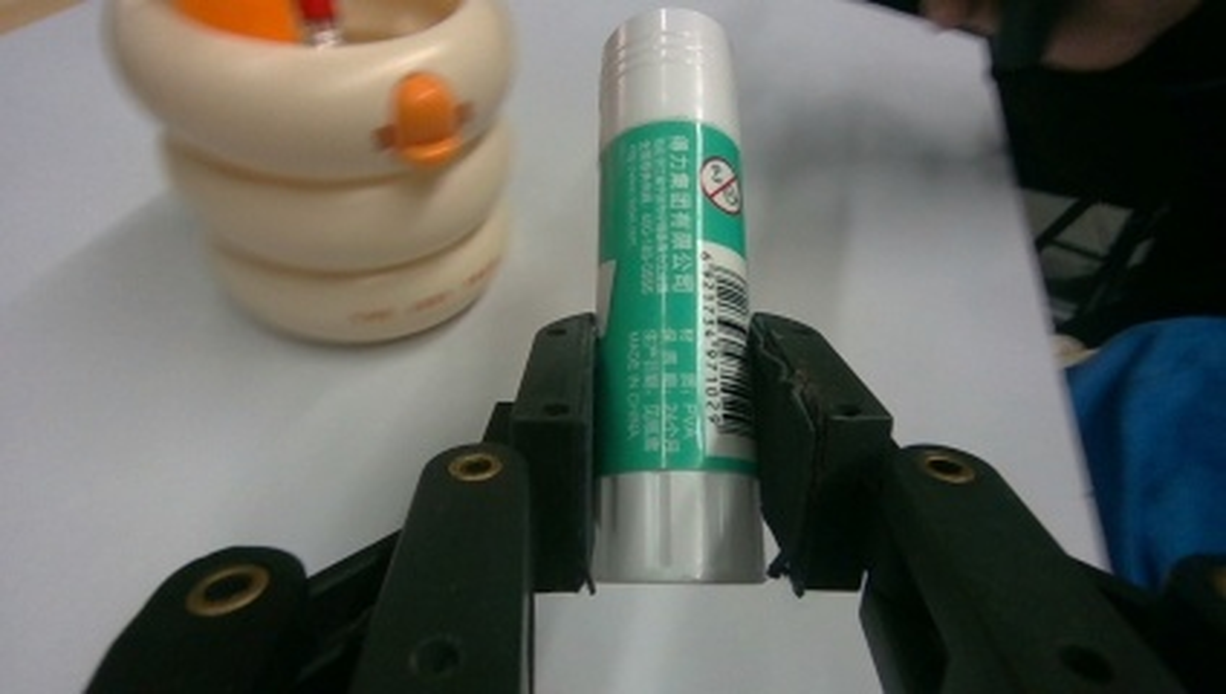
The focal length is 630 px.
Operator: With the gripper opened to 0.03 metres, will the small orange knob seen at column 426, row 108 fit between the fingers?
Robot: yes
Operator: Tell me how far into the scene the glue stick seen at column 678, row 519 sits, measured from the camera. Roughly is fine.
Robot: 8 centimetres
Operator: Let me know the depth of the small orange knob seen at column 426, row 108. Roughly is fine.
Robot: 15 centimetres
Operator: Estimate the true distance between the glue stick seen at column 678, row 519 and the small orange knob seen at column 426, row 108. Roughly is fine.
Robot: 12 centimetres
